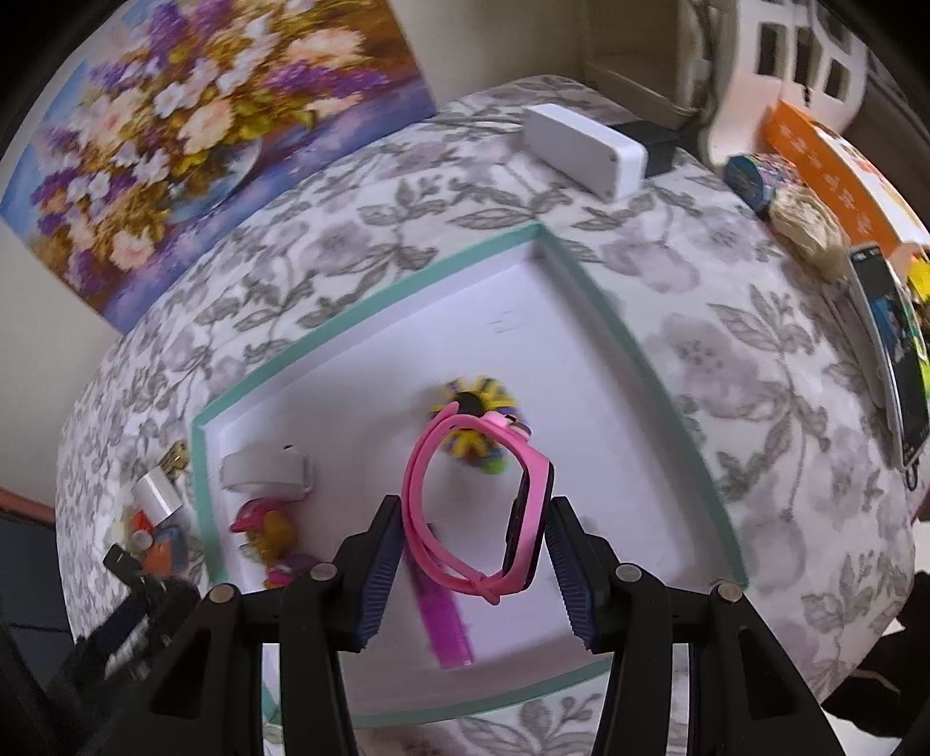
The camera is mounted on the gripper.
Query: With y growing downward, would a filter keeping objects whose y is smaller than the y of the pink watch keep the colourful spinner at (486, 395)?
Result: yes
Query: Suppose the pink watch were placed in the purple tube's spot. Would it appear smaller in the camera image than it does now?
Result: yes
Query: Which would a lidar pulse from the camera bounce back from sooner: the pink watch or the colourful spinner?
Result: the pink watch
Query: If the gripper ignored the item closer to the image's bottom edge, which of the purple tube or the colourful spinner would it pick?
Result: the colourful spinner
